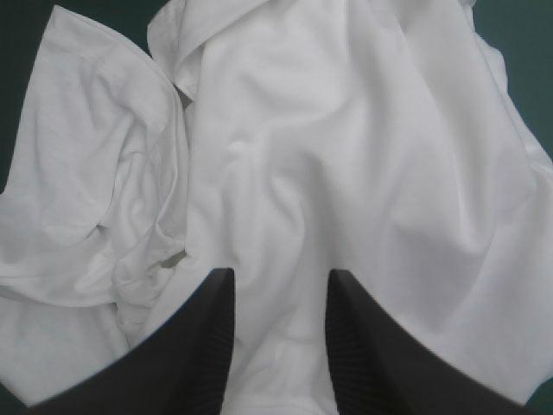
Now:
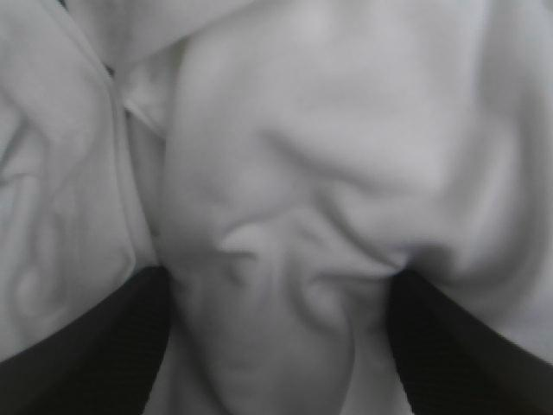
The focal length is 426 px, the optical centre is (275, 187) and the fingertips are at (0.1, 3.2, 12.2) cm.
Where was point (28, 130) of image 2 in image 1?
[136, 124]
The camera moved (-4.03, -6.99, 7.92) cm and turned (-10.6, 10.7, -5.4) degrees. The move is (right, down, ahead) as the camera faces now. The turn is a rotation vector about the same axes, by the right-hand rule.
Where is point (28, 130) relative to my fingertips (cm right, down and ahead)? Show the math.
Same point in image 1: (136, 124)
Lens distortion: small
Without the rotation = (136, 124) rotated by (10.6, -10.7, 5.4) degrees = (43, 12)
Disparity in y = 12 − 130 = -118 px
Pixels from centre = 12 − 187 = -175 px
Depth = (focal length × move down − pixels from centre × move ahead) ÷ disparity = (426 × (-6.99) − (-175) × 7.92) ÷ (-118) = (-2977.74 − (-1386)) ÷ (-118) = -1591.74 ÷ (-118) = 13.5 cm
Right of the camera = (x − centre x) × depth ÷ focal length = (28 − 275) × 13.5 ÷ 426 = -7.8 cm
Down from the camera = (y − centre y) × depth ÷ focal length = (130 − 187) × 13.5 ÷ 426 = -1.8 cm
From the fingertips = (right, down, depth) − fingertips = (-7.8, -1.8, 13.5) − (0.1, 3.2, 12.2) = (-7.9, -5.0, 1.3) cm
Between the fingers? no
